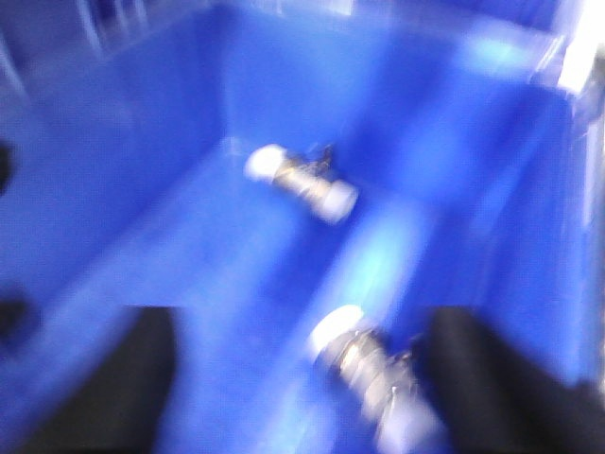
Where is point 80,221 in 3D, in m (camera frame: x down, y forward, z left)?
(0.008, 0.339, 0.160)

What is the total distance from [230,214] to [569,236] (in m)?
0.285

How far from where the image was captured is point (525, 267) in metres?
0.285

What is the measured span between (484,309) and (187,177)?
28.4 cm

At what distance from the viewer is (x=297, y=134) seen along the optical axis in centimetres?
45.2

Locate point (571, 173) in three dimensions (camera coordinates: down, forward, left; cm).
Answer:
(-2.2, 27.3, -15.7)

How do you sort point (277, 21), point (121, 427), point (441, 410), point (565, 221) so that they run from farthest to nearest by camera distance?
point (277, 21) > point (565, 221) > point (441, 410) > point (121, 427)

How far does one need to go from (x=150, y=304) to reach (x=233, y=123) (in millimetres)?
202

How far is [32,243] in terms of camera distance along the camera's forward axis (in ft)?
1.003

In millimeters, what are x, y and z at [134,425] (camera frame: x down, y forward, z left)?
(35, 77, 27)

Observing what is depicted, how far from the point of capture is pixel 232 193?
45.4cm

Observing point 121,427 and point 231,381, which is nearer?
point 121,427

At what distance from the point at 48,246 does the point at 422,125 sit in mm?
300

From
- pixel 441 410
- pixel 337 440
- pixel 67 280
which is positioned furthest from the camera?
pixel 67 280

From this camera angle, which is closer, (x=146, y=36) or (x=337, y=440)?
(x=337, y=440)

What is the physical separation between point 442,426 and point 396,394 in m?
0.216

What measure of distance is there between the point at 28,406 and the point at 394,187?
34.1 cm

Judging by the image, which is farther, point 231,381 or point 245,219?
point 245,219

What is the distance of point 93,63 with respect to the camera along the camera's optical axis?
12.60 inches

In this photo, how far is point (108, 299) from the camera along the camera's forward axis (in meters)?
0.361

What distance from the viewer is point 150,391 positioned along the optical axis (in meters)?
0.088

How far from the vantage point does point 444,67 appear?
0.367 m

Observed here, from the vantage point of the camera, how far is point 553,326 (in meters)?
0.210
